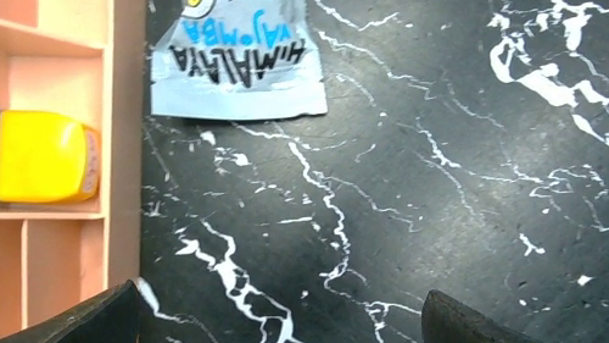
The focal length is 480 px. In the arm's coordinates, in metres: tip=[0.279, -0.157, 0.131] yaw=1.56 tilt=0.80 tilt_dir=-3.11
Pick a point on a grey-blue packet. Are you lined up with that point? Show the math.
Grey-blue packet: pixel (238, 36)
Where the gripper would land, going straight down: (291, 259)
Error right in the image ≈ -0.026 m
Error up in the image ≈ 0.113 m
Image right, in the arm's axes = (cos(yaw), sin(yaw)) = (cos(1.56), sin(1.56)) = (0.011, 1.000)
Image up, in the arm's axes = (-sin(yaw), cos(yaw)) = (-1.000, 0.011)
Move = error right · image right + error up · image up = -0.026 · (0.011, 1.000) + 0.113 · (-1.000, 0.011) = (-0.113, -0.025) m
Goal = tip + move = (0.279, -0.157) + (-0.113, -0.025) = (0.166, -0.182) m
Distance to move = √((-0.113)² + (-0.025)²) = 0.116 m
Lined up (within 0.02 m)? 0.116 ≥ 0.02, so no
